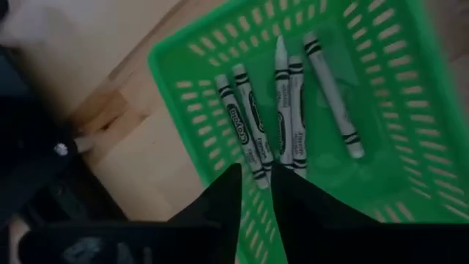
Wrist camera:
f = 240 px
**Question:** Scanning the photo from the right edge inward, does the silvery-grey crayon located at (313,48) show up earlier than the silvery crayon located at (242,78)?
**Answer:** yes

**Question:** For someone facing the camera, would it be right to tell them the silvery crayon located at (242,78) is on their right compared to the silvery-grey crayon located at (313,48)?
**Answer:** yes

